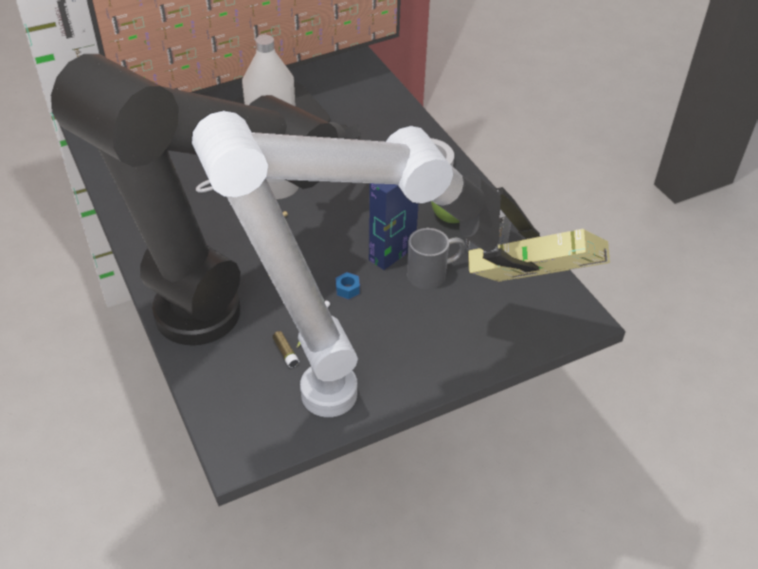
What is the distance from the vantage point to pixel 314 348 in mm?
1252

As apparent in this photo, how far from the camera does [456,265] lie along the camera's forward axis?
157.7 cm

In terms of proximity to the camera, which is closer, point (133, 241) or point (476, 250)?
point (476, 250)

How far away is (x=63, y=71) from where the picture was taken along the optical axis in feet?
3.625

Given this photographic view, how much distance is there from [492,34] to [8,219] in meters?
1.787

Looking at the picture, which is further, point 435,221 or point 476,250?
point 435,221

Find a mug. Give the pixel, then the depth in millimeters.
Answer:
[430,265], 1493 millimeters

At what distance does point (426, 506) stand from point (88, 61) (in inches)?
47.12

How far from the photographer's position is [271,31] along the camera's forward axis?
5.687 feet

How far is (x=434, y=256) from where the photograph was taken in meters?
1.480

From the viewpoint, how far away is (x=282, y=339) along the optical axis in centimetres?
142.8

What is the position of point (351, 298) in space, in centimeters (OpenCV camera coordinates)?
(-4.7, 2.3, 151.6)

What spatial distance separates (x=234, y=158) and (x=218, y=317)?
0.528 meters

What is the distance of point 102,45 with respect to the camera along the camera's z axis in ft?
5.175

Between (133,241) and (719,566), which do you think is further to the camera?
(719,566)

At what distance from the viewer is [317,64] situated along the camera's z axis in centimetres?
201.5

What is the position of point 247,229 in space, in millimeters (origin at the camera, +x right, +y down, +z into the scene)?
(-155, -65, 1057)

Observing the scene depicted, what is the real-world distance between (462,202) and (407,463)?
3.221 ft

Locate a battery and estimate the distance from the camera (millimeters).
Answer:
[285,349], 1413 millimeters
